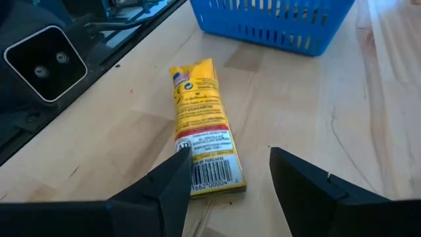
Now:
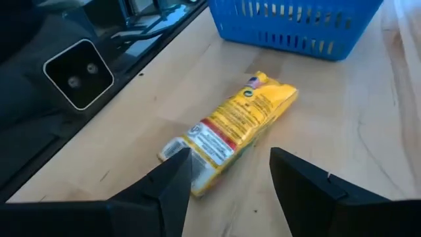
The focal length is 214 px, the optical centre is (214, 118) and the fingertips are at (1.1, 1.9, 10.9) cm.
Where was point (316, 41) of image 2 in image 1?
[294, 37]
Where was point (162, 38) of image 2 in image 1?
[141, 29]
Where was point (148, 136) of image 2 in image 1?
[123, 129]
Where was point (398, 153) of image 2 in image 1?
[367, 145]
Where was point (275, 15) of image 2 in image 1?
[255, 9]
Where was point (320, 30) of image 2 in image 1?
[297, 26]
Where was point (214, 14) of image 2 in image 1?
[195, 5]
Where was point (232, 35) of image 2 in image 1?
[212, 27]
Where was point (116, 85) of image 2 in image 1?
[89, 76]
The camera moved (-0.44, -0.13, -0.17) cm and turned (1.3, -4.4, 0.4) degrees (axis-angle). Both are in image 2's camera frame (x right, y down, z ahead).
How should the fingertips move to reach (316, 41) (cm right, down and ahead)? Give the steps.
Match in image 1: (294, 37)
Lens distortion: small
Corrected for the turn = (294, 37) rotated by (-1.3, 4.4, -0.4) degrees = (312, 39)
Parallax in x = 312 - 316 = -4 px, too small to triangulate
Depth ≈ 17.8 cm
Right of the camera = (x - centre x) · depth / focal length = (316 - 214) · 17.8 / 214 = 8.5 cm
Down from the camera = (y - centre y) · depth / focal length = (41 - 118) · 17.8 / 214 = -6.4 cm
From the fingertips = (right, down, depth) - fingertips = (8.5, -6.4, 17.8) - (1.1, 1.9, 10.9) = (7.4, -8.3, 6.9) cm
Between the fingers? no
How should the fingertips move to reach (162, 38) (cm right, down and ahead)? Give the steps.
Match in image 1: (141, 29)
Lens distortion: small
Corrected for the turn = (141, 29) rotated by (-1.3, 4.4, -0.4) degrees = (159, 37)
Parallax in x = 159 - 162 = -3 px, too small to triangulate
Depth ≈ 27.3 cm
Right of the camera = (x - centre x) · depth / focal length = (162 - 214) · 27.3 / 214 = -6.6 cm
Down from the camera = (y - centre y) · depth / focal length = (38 - 118) · 27.3 / 214 = -10.2 cm
From the fingertips = (right, down, depth) - fingertips = (-6.6, -10.2, 27.3) - (1.1, 1.9, 10.9) = (-7.7, -12.1, 16.4) cm
Between the fingers? no
